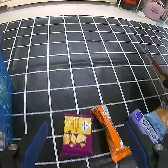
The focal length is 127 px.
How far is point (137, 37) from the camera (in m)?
0.39
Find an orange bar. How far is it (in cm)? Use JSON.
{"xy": [111, 134], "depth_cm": 19.3}
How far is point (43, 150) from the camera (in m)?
0.19
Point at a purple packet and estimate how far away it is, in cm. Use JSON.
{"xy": [143, 124], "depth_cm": 21.8}
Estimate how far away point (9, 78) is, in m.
0.22
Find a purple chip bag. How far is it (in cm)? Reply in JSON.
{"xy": [76, 137], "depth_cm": 20.5}
